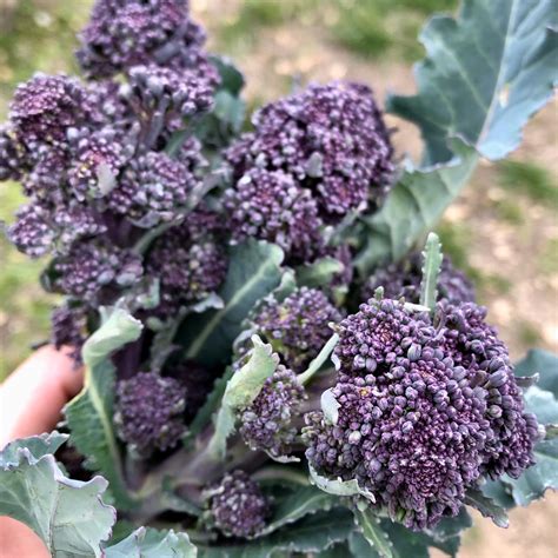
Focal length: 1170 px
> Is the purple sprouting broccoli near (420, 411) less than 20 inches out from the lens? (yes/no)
yes
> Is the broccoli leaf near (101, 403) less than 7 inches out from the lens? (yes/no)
no
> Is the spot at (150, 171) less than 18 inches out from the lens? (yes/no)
yes
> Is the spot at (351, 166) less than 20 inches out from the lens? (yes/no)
yes
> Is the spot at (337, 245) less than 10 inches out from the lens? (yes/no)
no
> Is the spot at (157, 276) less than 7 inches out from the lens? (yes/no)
no
